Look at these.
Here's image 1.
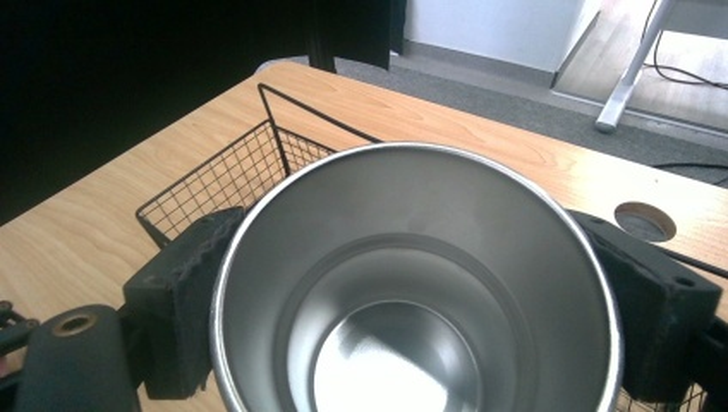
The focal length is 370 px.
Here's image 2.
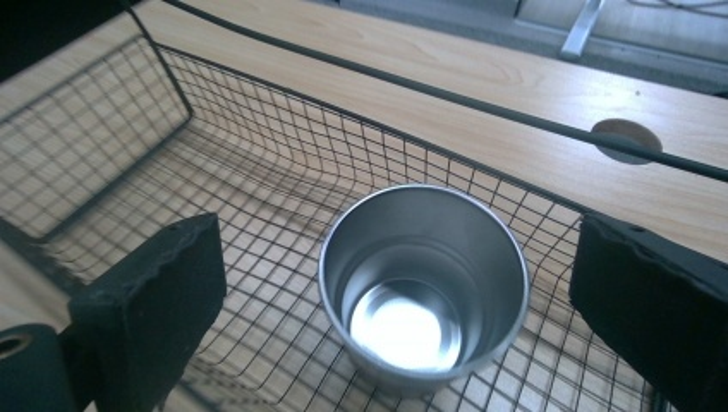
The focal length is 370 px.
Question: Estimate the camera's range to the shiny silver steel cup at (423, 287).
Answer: 0.216 m

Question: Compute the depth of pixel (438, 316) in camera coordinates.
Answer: 0.208 m

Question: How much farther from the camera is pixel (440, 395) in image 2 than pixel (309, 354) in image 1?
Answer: 0.096 m

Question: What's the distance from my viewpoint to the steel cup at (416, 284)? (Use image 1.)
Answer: 0.102 m

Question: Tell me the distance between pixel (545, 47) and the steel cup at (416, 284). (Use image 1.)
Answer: 1.886 m

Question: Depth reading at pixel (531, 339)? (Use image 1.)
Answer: 0.082 m

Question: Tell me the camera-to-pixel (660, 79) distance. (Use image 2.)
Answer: 1.335 m

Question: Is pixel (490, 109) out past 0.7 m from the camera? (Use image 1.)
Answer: yes

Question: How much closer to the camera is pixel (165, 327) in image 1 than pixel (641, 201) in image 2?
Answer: 0.192 m

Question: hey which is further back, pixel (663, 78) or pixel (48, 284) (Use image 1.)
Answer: pixel (663, 78)

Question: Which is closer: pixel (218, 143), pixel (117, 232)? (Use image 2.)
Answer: pixel (117, 232)

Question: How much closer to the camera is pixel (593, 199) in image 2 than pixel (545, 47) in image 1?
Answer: 1.393 m

